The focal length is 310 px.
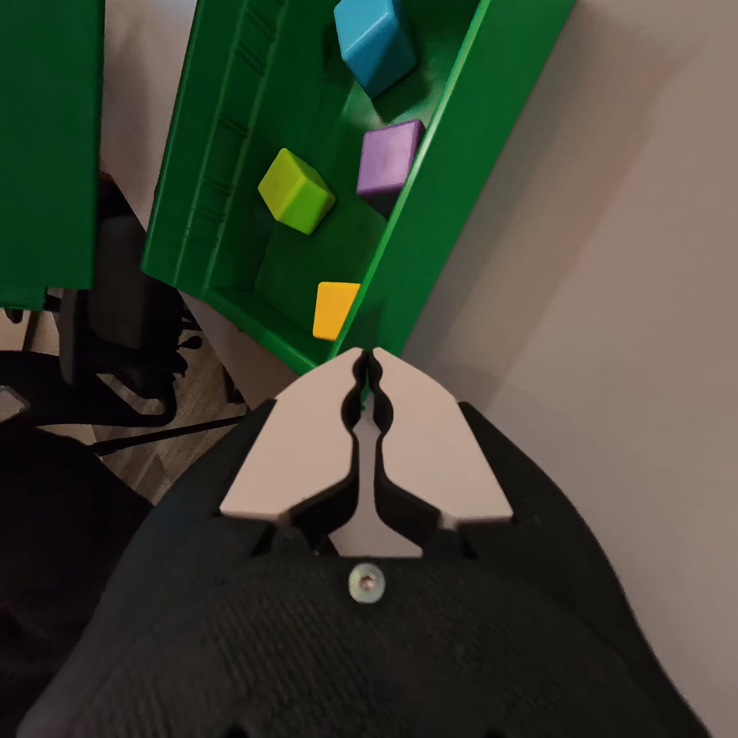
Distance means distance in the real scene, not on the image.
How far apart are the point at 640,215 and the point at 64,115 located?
0.333 m

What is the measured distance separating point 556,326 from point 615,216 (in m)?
0.067

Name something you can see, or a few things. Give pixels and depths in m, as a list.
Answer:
- lime cube (295, 191): 0.241 m
- yellow cube (333, 309): 0.224 m

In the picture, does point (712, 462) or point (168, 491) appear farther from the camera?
point (712, 462)

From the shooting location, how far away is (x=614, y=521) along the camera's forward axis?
17.7cm

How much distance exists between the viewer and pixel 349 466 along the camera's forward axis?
0.246 ft

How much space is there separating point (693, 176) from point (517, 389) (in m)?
0.138

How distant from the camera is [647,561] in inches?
6.67

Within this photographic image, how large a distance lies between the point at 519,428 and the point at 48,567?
400 mm

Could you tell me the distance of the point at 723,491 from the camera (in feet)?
0.506

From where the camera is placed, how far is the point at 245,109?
0.823ft

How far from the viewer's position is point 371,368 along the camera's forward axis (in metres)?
0.121

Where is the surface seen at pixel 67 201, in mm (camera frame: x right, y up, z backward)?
(-195, 108, -200)

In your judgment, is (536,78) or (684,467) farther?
(536,78)

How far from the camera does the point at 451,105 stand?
12.9cm

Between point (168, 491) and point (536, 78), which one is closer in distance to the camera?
point (168, 491)

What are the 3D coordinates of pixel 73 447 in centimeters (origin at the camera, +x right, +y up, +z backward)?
(-30.0, -8.0, -31.5)

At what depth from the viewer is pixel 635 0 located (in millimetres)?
168
